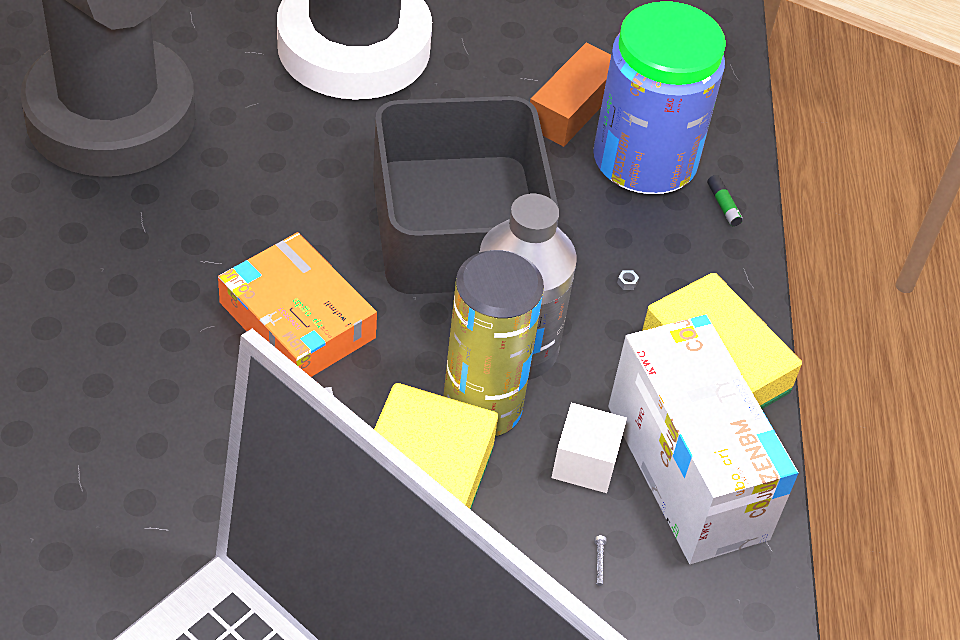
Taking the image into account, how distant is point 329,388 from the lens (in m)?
1.03

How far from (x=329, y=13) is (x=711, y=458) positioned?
47.0cm

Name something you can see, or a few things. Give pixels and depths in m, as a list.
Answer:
- can [494,333]: 0.975 m
- nut [630,276]: 1.159 m

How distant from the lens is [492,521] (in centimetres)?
102.7

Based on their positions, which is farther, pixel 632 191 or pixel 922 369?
pixel 922 369

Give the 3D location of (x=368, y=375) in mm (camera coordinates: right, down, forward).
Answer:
(-75, 37, 1090)

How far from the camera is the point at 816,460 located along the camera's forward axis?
7.317 ft

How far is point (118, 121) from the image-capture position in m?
1.17

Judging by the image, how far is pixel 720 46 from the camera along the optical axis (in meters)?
1.14

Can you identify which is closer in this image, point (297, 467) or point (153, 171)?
point (297, 467)

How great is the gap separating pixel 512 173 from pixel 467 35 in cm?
15.7

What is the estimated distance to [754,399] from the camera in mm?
1004

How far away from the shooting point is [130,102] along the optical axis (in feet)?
3.82

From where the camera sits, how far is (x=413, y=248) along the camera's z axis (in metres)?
1.10

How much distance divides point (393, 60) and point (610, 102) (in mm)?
176

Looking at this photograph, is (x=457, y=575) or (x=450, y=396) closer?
(x=457, y=575)

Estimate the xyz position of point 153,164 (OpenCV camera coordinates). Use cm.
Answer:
(-23.8, -11.3, 118.6)

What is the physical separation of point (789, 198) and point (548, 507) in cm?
159.4
